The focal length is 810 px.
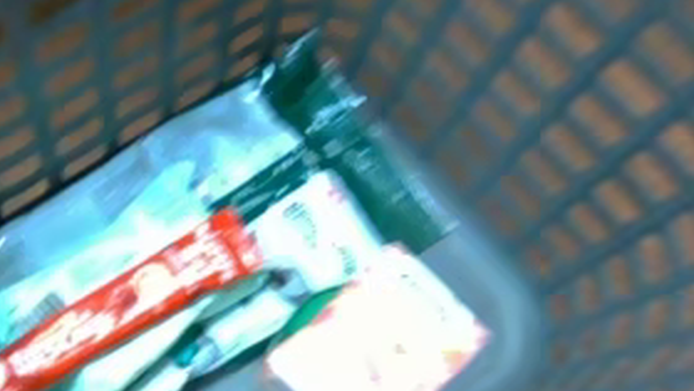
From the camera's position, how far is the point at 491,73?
403mm

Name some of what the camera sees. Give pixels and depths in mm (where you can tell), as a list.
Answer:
- red label strip [100,325]: 346 mm
- green packet [172,214]: 386 mm
- pale blurred pack [385,355]: 306 mm
- grey mesh basket [620,43]

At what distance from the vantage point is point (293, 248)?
0.420m

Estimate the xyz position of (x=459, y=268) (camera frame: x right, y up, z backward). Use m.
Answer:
(0.059, -0.041, -0.451)

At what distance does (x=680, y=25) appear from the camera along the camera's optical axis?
1.072 feet

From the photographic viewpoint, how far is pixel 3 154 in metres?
0.341

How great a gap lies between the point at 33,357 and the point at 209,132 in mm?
156

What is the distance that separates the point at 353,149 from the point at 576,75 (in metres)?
0.132

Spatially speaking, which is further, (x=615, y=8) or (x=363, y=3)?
(x=363, y=3)

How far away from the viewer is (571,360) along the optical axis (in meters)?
0.406

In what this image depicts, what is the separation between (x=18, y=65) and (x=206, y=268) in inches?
4.87

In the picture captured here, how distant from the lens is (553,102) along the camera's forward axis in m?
0.385

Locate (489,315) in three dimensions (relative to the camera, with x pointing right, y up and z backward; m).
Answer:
(0.074, -0.065, -0.442)

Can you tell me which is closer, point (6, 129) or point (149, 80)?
point (6, 129)

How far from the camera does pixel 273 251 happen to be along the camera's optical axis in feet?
1.365

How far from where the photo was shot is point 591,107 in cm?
37.2

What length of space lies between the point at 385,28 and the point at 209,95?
0.099 metres
